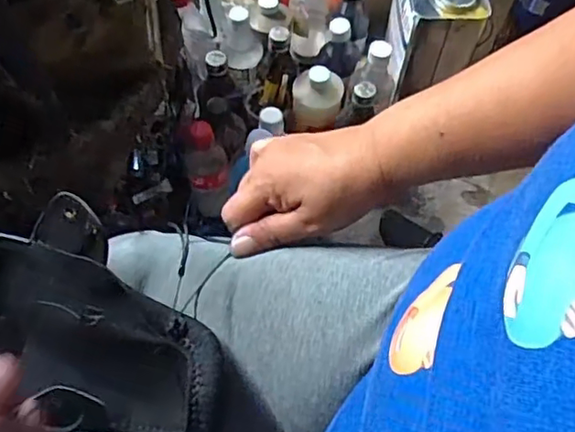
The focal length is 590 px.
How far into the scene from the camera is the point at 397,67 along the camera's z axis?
898 millimetres

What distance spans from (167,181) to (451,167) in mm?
547

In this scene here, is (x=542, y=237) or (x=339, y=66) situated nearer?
(x=542, y=237)

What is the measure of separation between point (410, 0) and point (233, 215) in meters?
0.550

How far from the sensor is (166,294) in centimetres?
35.8

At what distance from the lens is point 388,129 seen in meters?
0.375

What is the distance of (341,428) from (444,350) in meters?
0.106

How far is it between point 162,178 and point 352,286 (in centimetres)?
54.5

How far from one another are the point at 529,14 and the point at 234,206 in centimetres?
74.3

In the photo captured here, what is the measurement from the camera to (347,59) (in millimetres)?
870

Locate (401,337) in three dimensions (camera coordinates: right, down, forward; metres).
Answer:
(0.047, 0.050, 0.243)

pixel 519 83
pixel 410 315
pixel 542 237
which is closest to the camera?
pixel 542 237

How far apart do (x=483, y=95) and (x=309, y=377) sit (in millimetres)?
195

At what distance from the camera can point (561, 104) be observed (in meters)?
0.326

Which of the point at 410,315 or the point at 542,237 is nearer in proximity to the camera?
the point at 542,237

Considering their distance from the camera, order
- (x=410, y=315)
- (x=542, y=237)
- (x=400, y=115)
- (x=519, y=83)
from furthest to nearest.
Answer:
(x=400, y=115)
(x=519, y=83)
(x=410, y=315)
(x=542, y=237)

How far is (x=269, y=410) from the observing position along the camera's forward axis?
1.124 ft

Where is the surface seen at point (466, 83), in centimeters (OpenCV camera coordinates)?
(10.9, -8.0, 35.6)

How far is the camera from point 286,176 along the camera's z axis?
380 mm

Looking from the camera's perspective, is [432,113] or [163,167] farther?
[163,167]

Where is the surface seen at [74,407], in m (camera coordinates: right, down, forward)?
(-0.125, 0.113, 0.345)

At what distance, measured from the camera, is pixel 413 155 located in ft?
1.194

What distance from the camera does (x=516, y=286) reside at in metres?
0.178
